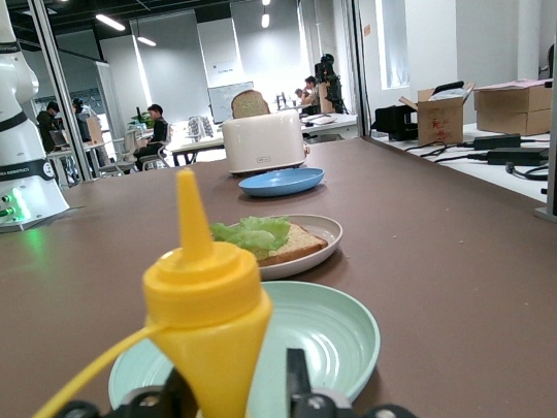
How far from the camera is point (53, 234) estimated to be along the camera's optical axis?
32.99 inches

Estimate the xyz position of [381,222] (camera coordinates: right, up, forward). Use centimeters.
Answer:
(15.2, -2.0, 59.7)

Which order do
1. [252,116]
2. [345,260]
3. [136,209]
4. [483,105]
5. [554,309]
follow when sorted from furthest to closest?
1. [483,105]
2. [252,116]
3. [136,209]
4. [345,260]
5. [554,309]

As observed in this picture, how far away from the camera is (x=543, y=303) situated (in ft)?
1.09

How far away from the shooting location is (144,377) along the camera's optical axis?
0.960 ft

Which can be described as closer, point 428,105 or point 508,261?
point 508,261

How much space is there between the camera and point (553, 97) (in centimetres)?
47.6

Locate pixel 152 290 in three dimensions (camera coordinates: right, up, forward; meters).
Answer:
(-0.035, -0.023, 0.110)

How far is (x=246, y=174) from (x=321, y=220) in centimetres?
64.3

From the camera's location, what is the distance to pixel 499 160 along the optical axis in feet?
2.87

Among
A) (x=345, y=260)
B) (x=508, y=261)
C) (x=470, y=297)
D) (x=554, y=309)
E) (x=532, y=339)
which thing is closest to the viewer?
(x=532, y=339)

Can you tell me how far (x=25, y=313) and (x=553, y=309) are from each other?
55.2cm

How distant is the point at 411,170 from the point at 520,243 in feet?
1.58

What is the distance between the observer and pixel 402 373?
276 mm

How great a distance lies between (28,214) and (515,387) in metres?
1.04

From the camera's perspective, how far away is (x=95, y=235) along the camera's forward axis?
77.4cm

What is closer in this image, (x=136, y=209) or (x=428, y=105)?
(x=136, y=209)

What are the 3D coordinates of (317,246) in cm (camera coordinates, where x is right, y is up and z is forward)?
(4.7, -4.5, 48.5)

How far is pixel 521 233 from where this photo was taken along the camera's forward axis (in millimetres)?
481

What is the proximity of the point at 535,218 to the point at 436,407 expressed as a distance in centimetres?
38.4

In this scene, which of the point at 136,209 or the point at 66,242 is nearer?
the point at 66,242

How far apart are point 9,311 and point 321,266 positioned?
1.282 feet

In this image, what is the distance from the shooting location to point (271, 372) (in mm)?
289
